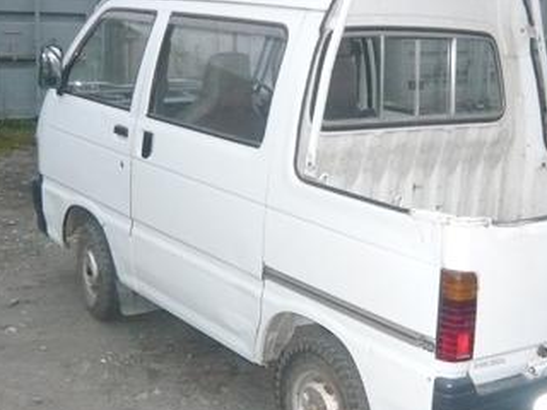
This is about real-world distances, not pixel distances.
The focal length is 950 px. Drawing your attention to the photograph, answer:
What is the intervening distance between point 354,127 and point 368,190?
33 centimetres

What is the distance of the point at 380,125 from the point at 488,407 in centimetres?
164

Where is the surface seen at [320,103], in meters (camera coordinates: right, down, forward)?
(0.20, -0.43, 4.00)

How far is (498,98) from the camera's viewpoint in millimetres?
4932

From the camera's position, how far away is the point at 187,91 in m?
4.78

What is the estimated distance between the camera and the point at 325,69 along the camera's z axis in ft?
13.1

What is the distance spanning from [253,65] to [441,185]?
117cm

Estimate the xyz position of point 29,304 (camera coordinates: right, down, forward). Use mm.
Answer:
(-1522, 632, 6137)

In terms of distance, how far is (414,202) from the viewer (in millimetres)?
4756

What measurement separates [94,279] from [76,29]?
6032 mm

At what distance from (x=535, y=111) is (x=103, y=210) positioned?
2478 mm

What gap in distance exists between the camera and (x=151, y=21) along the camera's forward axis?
16.9ft

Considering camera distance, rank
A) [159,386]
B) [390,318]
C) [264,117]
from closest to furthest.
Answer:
1. [390,318]
2. [264,117]
3. [159,386]

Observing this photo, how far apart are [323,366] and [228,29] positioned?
5.49 feet

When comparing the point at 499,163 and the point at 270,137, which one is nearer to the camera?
the point at 270,137

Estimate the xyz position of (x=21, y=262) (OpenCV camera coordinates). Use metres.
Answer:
(-1.78, 0.41, 6.94)

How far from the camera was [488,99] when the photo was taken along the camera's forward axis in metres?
4.91

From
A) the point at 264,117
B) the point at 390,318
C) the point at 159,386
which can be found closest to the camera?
the point at 390,318

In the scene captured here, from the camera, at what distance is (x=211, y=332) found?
4.70 meters

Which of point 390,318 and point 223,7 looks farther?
point 223,7

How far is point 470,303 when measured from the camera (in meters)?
3.30

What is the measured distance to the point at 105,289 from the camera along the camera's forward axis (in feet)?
18.5

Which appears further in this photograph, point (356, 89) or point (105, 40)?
point (105, 40)
